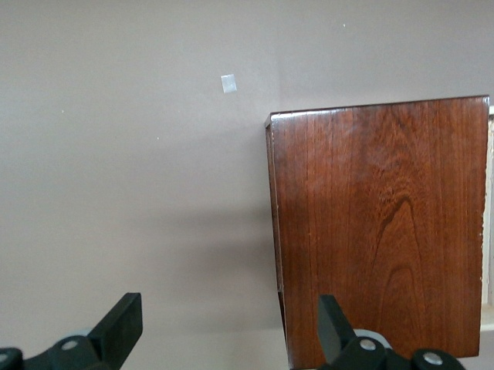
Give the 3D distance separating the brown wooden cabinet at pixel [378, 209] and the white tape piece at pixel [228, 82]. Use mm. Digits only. 340
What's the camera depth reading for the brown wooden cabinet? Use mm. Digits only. 364
